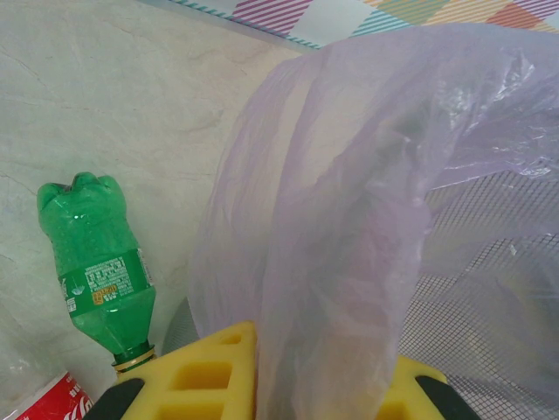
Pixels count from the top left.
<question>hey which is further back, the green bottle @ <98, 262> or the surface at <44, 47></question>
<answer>The surface at <44, 47> is further.</answer>
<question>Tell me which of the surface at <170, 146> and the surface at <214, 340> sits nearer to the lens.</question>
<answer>Should be the surface at <214, 340>.</answer>
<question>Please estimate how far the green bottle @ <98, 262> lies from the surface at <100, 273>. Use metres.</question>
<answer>0.009 meters or so.</answer>
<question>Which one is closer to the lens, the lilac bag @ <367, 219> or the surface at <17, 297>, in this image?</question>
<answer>Pretty sure it's the lilac bag @ <367, 219>.</answer>
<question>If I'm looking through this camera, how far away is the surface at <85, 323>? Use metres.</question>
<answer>Its depth is about 0.240 meters.</answer>
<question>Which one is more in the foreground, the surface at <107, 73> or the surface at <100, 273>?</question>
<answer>The surface at <100, 273>, it seems.</answer>
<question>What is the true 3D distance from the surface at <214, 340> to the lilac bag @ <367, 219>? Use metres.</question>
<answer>0.044 meters</answer>
